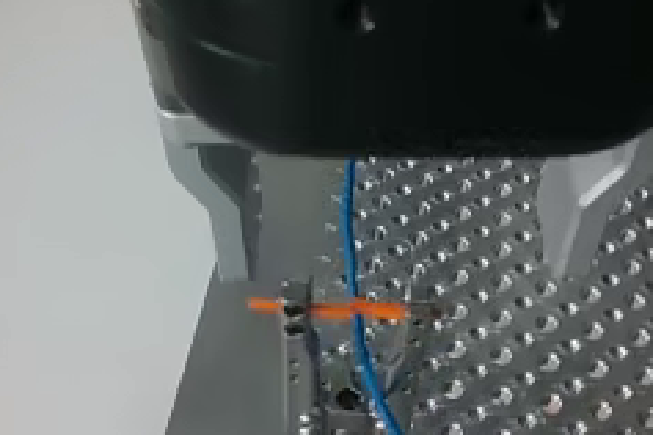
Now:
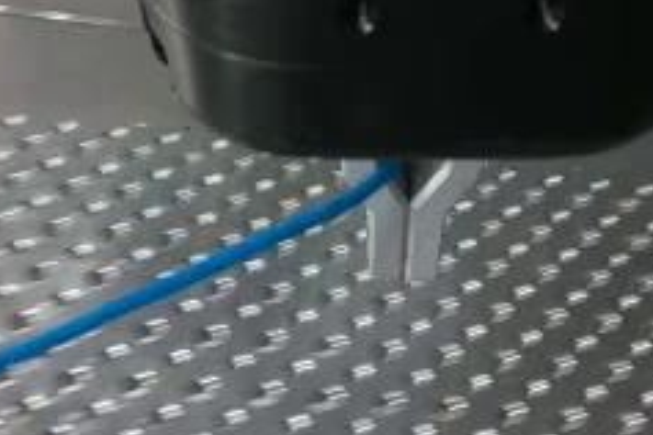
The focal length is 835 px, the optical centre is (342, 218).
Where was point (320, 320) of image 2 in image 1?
out of view
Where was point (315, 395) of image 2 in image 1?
out of view
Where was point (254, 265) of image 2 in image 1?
out of view
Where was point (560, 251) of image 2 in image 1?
out of view
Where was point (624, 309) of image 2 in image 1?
out of view
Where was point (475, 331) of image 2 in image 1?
out of view
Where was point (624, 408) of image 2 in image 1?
out of view
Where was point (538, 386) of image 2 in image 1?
out of view
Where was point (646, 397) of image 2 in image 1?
out of view
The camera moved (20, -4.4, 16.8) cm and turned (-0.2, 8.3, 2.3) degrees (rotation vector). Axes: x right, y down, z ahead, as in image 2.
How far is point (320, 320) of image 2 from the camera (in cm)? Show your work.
Match in image 1: out of view, so can't triangulate
Depth by eye ~ 28.8 cm
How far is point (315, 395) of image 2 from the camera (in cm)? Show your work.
Match in image 1: out of view, so can't triangulate
Depth by eye ~ 26.9 cm
